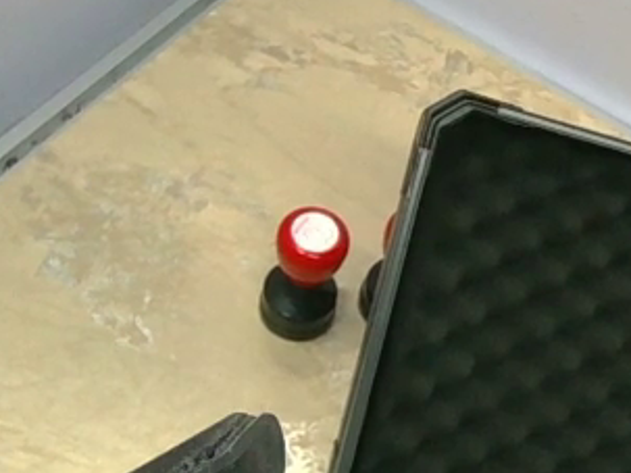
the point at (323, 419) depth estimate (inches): 19
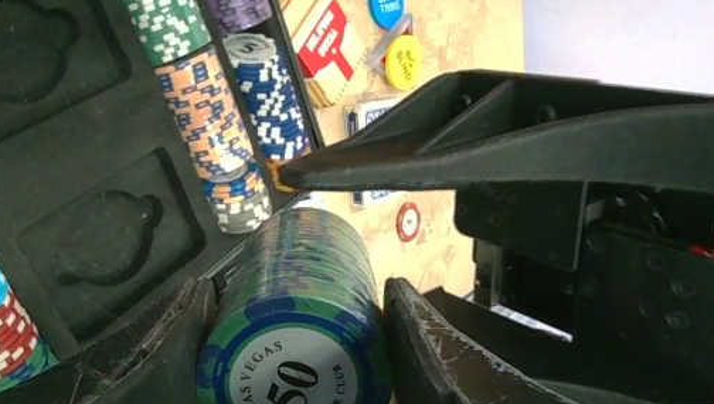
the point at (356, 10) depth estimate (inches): 21
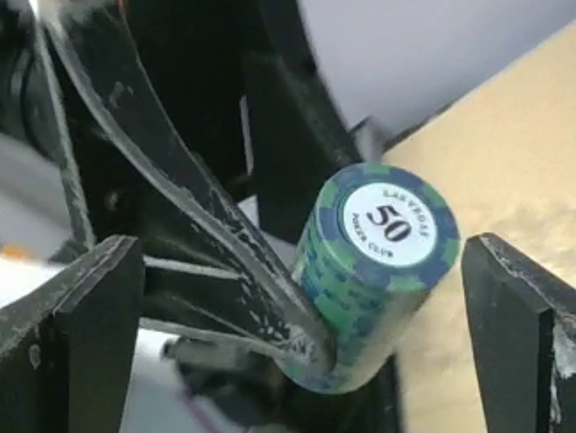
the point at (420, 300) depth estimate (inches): 8
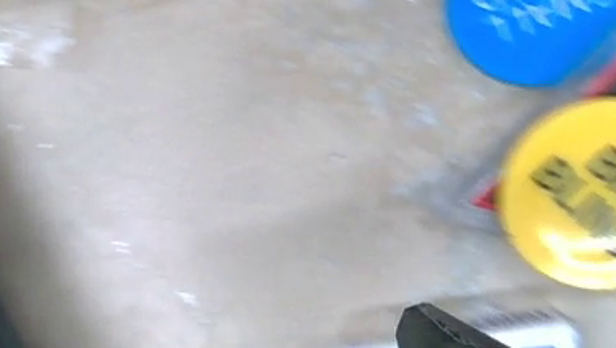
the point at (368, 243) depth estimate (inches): 9
